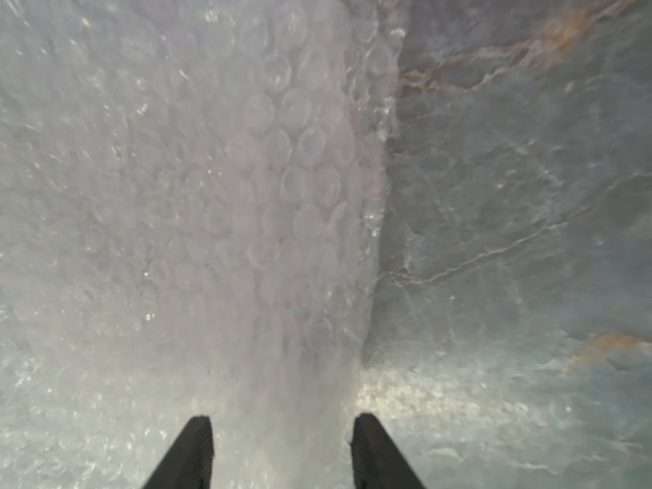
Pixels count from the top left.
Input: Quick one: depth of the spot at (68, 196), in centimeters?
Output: 11.1
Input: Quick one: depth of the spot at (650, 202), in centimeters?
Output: 12.9
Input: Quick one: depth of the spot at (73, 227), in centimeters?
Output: 11.3
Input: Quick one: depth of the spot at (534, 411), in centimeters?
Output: 13.7
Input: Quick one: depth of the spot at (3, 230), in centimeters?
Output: 11.1
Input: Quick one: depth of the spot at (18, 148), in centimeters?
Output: 10.7
